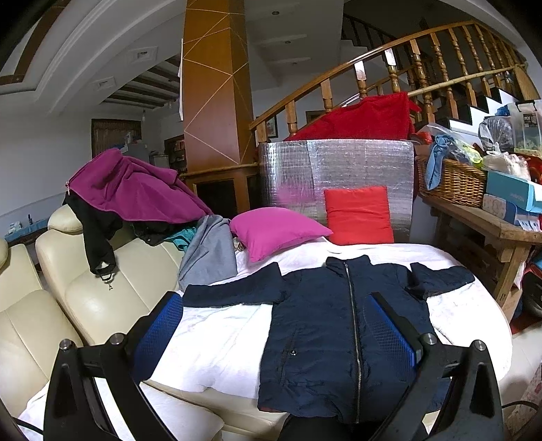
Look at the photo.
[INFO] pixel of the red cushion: (358, 216)
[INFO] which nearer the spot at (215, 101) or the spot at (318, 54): the spot at (215, 101)
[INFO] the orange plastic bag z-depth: not in this picture
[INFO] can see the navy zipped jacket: yes
